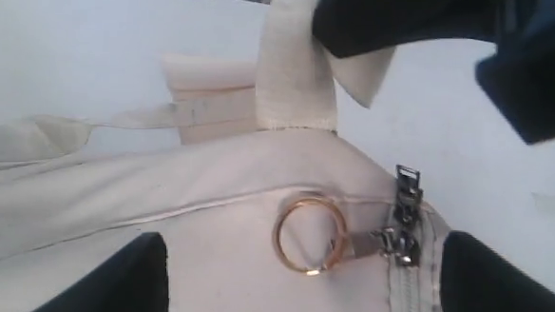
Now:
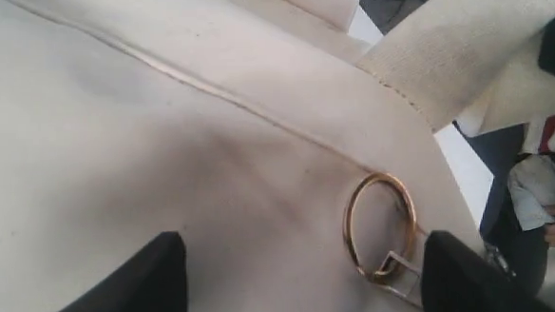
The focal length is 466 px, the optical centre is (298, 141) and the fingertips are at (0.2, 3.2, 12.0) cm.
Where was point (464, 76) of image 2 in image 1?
[310, 95]
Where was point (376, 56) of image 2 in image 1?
[261, 118]
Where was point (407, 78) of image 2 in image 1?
[287, 117]
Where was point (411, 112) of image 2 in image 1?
[309, 132]
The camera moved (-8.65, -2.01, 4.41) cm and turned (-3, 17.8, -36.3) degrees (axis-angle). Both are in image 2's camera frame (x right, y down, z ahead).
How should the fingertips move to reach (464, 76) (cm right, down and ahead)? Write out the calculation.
In image 1: (310, 95)
Lens distortion: small
With the camera's turn undone = (310, 95) rotated by (3, -17.8, 36.3) degrees = (205, 41)
Shift in x = 205 - 464 = -259 px
Pixels from centre = 205 - 298 = -93 px
Depth = (focal length * move right - pixels from centre * move ahead) / shift = (466 * (-8.65) - (-93) * 4.41) / (-259) = (-4030.9 - (-410.13)) / (-259) = -3620.77 / (-259) = 14.0 cm
Right of the camera = (x - centre x) * depth / focal length = (464 - 298) * 14.0 / 466 = 5.0 cm
Down from the camera = (y - centre y) * depth / focal length = (76 - 141) * 14.0 / 466 = -2.0 cm
From the fingertips = (right, down, depth) - fingertips = (5.0, -2.0, 14.0) - (0.2, 3.2, 12.0) = (4.8, -5.2, 2.0) cm
Between the fingers? no
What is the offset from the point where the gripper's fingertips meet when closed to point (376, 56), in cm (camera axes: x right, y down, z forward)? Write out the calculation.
In image 1: (261, 118)
Lens distortion: small
With the camera's turn undone = (261, 118) rotated by (3, -17.8, 36.3) degrees = (147, 27)
Shift in x = 147 - 376 = -229 px
Pixels from centre = 147 - 298 = -151 px
Depth = (focal length * move right - pixels from centre * move ahead) / shift = (466 * (-8.65) - (-151) * 4.41) / (-229) = (-4030.9 - (-665.91)) / (-229) = -3364.99 / (-229) = 14.7 cm
Right of the camera = (x - centre x) * depth / focal length = (376 - 298) * 14.7 / 466 = 2.5 cm
Down from the camera = (y - centre y) * depth / focal length = (56 - 141) * 14.7 / 466 = -2.7 cm
From the fingertips = (right, down, depth) - fingertips = (2.5, -2.7, 14.7) - (0.2, 3.2, 12.0) = (2.3, -5.9, 2.7) cm
Between the fingers? no
